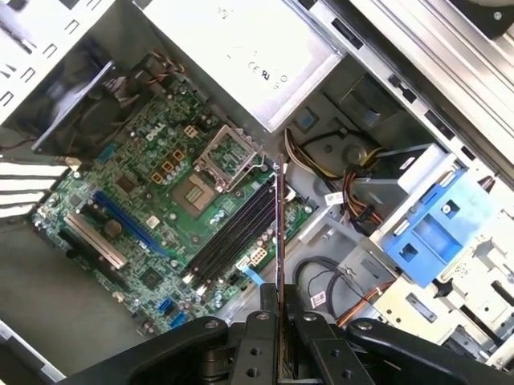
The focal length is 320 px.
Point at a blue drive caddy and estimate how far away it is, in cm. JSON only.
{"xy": [430, 236], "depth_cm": 23.2}
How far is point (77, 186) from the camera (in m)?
0.38
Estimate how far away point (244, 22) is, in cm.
22.8
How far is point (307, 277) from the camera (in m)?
0.40
